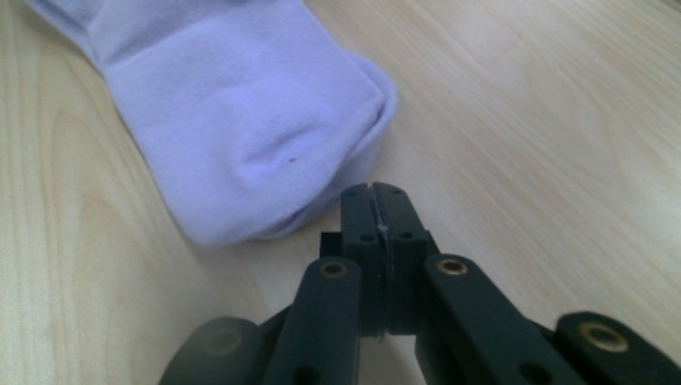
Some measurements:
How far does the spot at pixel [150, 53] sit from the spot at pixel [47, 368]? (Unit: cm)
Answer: 11 cm
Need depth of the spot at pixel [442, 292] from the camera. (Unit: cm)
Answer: 6 cm
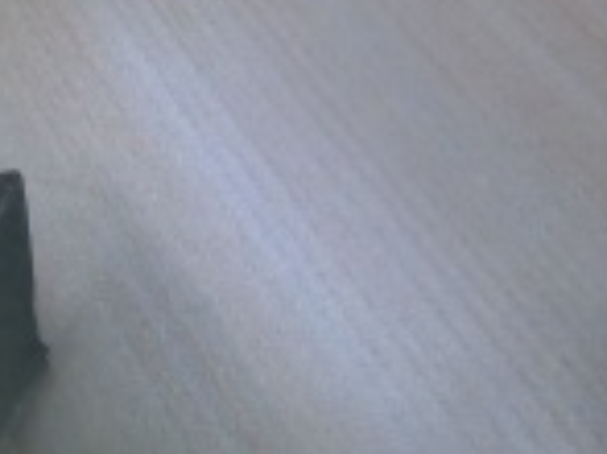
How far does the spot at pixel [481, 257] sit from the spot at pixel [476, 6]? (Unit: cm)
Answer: 4 cm
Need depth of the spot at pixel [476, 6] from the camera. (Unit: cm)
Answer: 12 cm
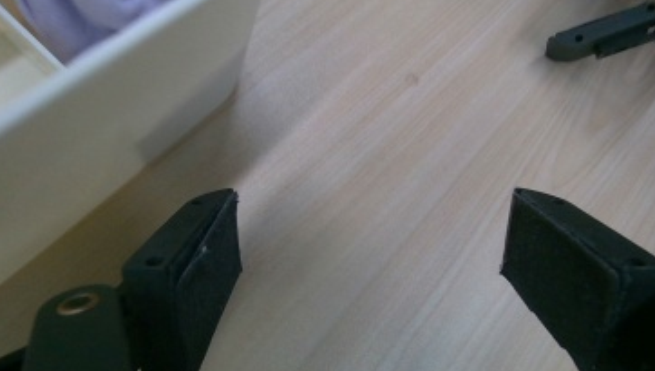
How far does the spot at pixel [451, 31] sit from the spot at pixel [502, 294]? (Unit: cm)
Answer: 12 cm
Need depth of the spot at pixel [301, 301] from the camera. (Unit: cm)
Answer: 14 cm
